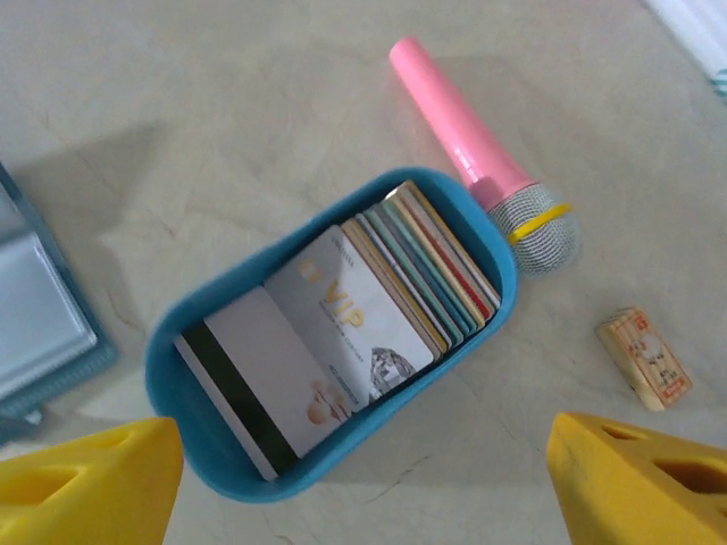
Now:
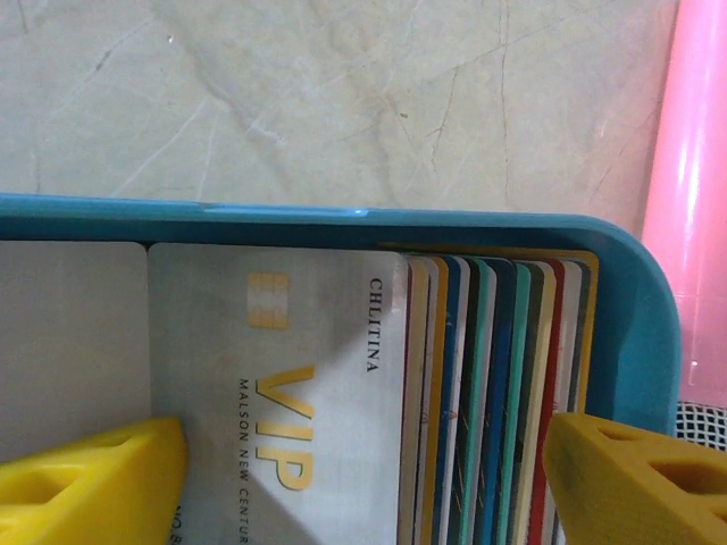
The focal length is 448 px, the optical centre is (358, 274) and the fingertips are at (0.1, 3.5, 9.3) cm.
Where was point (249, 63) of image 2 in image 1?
[253, 210]
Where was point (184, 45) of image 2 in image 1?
[231, 220]
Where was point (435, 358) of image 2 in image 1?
[372, 249]
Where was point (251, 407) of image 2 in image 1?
[327, 308]
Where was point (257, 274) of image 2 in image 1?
[299, 266]
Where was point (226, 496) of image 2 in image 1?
[343, 346]
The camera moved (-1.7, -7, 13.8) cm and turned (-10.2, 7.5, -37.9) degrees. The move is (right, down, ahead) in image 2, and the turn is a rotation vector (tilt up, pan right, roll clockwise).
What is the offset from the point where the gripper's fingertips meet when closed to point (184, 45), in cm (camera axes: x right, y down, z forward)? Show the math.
Match in image 1: (231, 220)
Lens distortion: small
Without the rotation = (231, 220) rotated by (10.2, -7.5, 37.9) degrees = (254, 44)
Parallax in x = 254 - 184 = 70 px
Pixels from centre = 254 - 358 = -104 px
Depth = (focal length × move right - pixels from centre × move ahead) / parallax = (448 × (-1.7) - (-104) × 13.8) / 70 = (-761.6 - (-1435.2)) / 70 = 673.6 / 70 = 9.6 cm
Right of the camera = (x - centre x) × depth / focal length = (184 - 358) × 9.6 / 448 = -3.7 cm
Down from the camera = (y - centre y) × depth / focal length = (45 - 274) × 9.6 / 448 = -4.9 cm
From the fingertips = (right, down, depth) - fingertips = (-3.7, -4.9, 9.6) - (0.1, 3.5, 9.3) = (-3.8, -8.4, 0.3) cm
Is that point where the fingertips would close? no
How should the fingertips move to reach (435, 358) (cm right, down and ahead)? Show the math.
Match in image 1: (372, 249)
Lens distortion: small
Without the rotation = (372, 249) rotated by (10.2, -7.5, 37.9) degrees = (356, 168)
Parallax in y = 168 - 358 = -190 px
Pixels from centre = 168 - 274 = -106 px
Depth = (focal length × move down - pixels from centre × move ahead) / parallax = (448 × (-7) - (-106) × 13.8) / (-190) = (-3136 - (-1462.8)) / (-190) = -1673.2 / (-190) = 8.8 cm
Right of the camera = (x - centre x) × depth / focal length = (435 - 358) × 8.8 / 448 = 1.5 cm
Down from the camera = (y - centre y) × depth / focal length = (358 - 274) × 8.8 / 448 = 1.7 cm
From the fingertips = (right, down, depth) - fingertips = (1.5, 1.7, 8.8) - (0.1, 3.5, 9.3) = (1.4, -1.8, -0.5) cm
Is that point where the fingertips would close? no
